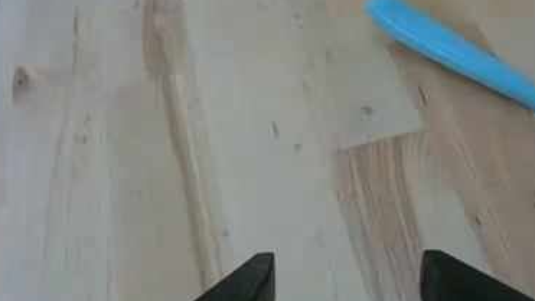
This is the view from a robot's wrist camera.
### Depth of the light-blue stick-like handle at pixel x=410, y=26 from the viewer in centimeters? Round it. Reply in plain English.
Estimated at 20cm.

### How far is the light-blue stick-like handle from the tool's pointing line, up or down, in the wrist camera image in centimeters? Round it. Reply in plain English.
Estimate: 5cm up.

### Is the light-blue stick-like handle further left than the gripper is? Answer yes or no.
No

